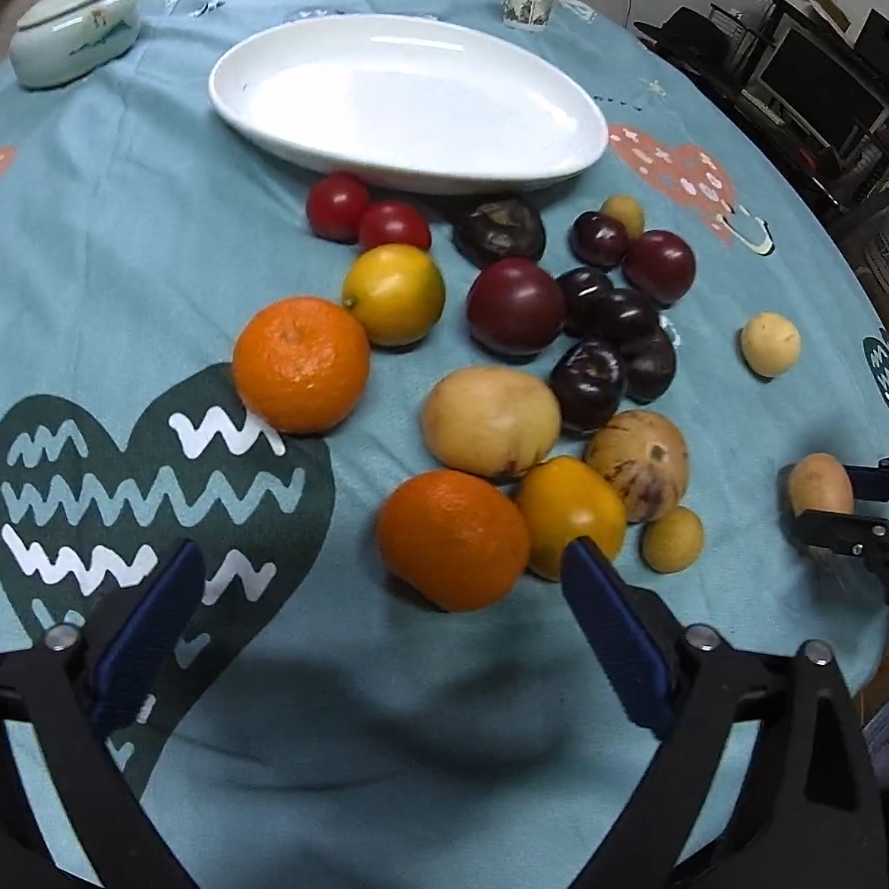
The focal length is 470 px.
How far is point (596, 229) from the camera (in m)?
0.21
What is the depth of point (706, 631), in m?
0.06
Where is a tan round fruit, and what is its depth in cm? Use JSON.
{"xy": [490, 423], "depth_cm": 13.6}
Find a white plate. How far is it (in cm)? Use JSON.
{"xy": [414, 104], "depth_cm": 26.3}
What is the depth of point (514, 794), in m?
0.11
